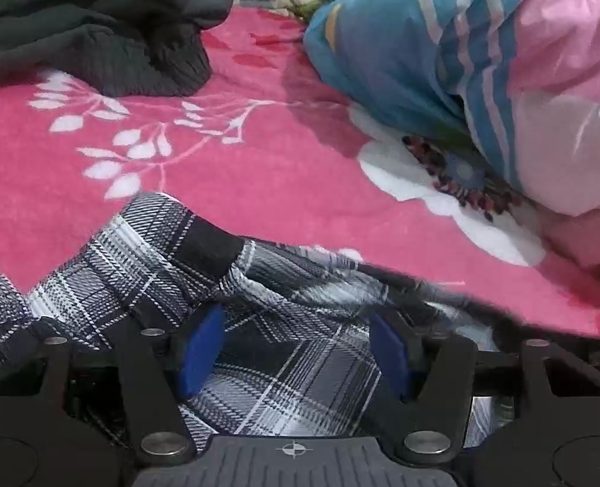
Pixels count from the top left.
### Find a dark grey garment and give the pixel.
<57, 22>

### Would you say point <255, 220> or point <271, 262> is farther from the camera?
Point <255, 220>

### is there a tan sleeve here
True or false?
False

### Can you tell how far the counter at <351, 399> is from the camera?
Not in view

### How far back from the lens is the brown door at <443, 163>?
Not in this picture

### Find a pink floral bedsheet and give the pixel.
<235, 188>

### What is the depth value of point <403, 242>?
10.7 inches

